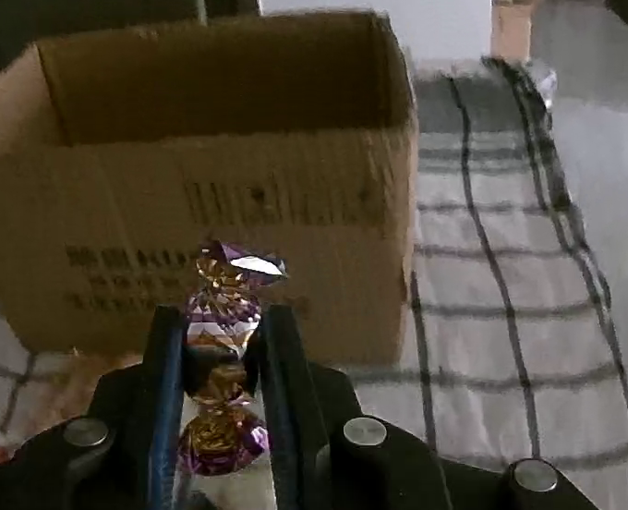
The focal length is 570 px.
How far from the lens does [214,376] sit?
10.6 cm

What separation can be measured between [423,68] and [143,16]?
1.242 ft

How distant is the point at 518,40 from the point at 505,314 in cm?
165.2

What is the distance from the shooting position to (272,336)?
10.5 cm

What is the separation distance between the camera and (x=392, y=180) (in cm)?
22.2

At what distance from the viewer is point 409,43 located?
1353 mm

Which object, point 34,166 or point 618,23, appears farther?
point 618,23

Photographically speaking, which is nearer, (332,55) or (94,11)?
(332,55)

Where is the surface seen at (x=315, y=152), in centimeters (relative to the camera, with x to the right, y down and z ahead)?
(0.1, -3.8, 21.4)

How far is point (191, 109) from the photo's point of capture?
35.6 cm

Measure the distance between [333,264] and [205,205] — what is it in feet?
0.21

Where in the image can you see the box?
(205,206)

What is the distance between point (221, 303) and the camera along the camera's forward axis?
0.11 m

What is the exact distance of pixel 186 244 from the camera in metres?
0.25

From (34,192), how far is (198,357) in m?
0.17

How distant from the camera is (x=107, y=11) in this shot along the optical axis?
69.3cm

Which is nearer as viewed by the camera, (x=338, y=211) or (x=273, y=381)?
(x=273, y=381)

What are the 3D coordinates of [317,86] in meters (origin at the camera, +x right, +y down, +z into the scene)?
(0.003, -0.104, 0.343)

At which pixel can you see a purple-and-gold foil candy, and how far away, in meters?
(226, 280), 0.113 meters
